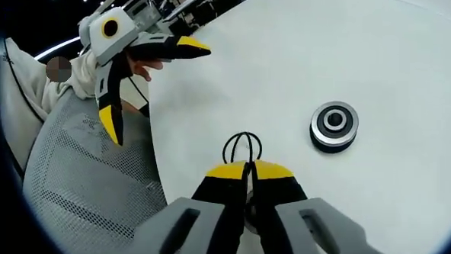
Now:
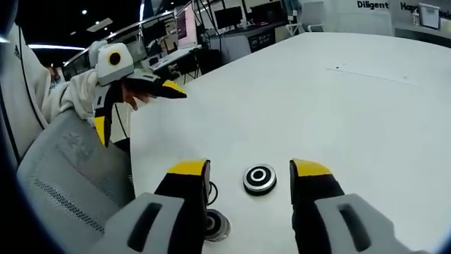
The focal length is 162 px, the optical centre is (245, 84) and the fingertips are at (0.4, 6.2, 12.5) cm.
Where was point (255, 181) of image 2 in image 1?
[330, 130]
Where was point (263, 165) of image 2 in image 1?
[341, 105]
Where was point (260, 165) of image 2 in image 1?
[335, 103]
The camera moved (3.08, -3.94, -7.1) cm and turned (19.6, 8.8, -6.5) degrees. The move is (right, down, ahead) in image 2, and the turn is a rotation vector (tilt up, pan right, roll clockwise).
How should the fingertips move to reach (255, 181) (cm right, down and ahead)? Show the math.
Match in image 1: (330, 130)
Lens distortion: too large to triangulate
Depth ≈ 16.9 cm
Right of the camera ≈ 1.3 cm
Down from the camera ≈ 11.6 cm
From the fingertips = (right, down, depth) - fingertips = (1.3, 11.6, 16.9) - (0.4, 6.2, 12.5) = (0.9, 5.4, 4.4) cm
Would closing now pinch that exact spot? no
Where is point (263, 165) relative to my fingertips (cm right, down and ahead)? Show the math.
Match in image 1: (341, 105)
Lens distortion: too large to triangulate
Depth ≈ 18.9 cm
Right of the camera ≈ 2.4 cm
Down from the camera ≈ 10.4 cm
From the fingertips = (right, down, depth) - fingertips = (2.4, 10.4, 18.9) - (0.4, 6.2, 12.5) = (2.0, 4.2, 6.4) cm
Would closing now pinch that exact spot? no
